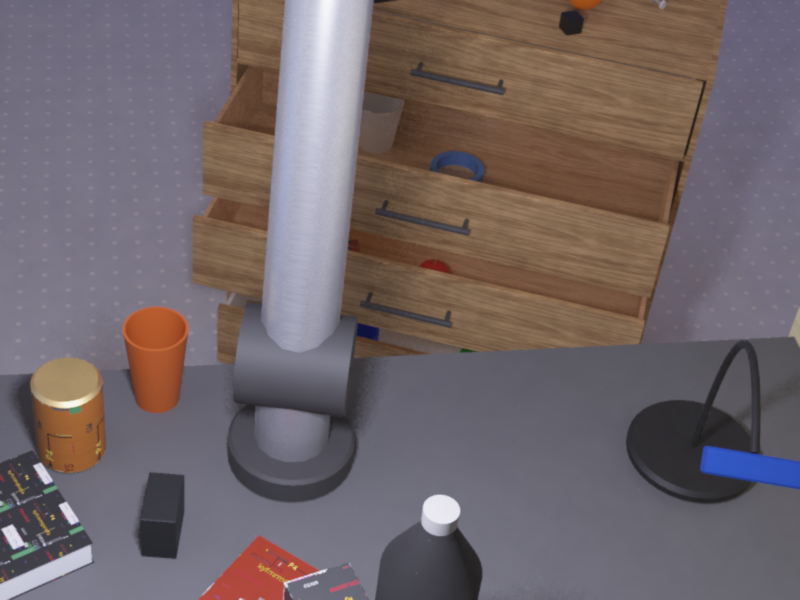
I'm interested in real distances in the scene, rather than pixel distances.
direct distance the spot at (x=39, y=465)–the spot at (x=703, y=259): 2.06 m
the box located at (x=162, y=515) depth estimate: 1.48 m
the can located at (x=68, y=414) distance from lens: 1.52 m
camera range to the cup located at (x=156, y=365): 1.60 m
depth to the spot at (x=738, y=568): 1.58 m
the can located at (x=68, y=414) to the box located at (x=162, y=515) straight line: 0.15 m
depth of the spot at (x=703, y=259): 3.30 m
